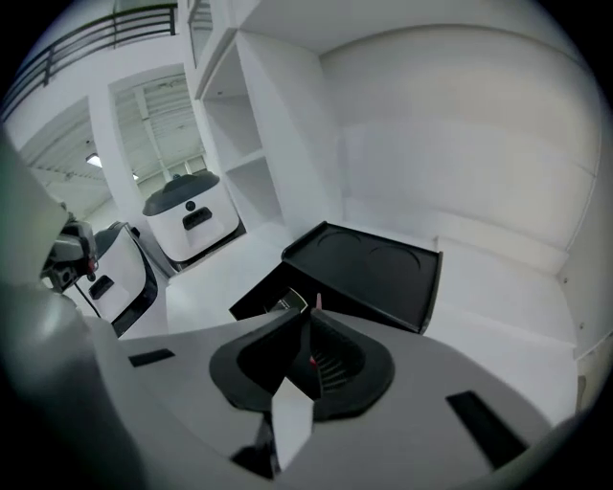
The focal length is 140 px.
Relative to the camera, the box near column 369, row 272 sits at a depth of 20.3 cm.
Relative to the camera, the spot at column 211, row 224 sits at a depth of 73.6 cm.
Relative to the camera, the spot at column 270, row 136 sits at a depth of 21.7 cm.
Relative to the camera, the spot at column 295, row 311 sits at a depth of 10.0 cm.
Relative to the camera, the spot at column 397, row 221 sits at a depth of 36.6 cm.
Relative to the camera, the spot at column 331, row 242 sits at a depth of 27.8 cm.
